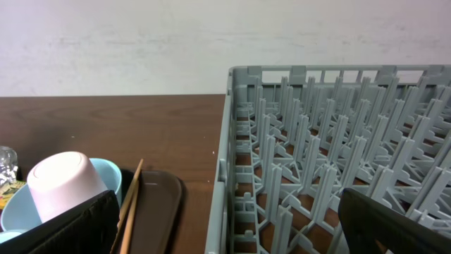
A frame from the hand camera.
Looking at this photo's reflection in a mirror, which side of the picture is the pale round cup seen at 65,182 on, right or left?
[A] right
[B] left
A
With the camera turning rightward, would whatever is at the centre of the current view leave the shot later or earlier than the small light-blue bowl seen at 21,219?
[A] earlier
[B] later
B
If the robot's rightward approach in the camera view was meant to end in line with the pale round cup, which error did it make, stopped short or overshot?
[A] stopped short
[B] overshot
B
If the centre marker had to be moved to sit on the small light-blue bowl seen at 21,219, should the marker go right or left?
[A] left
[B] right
A
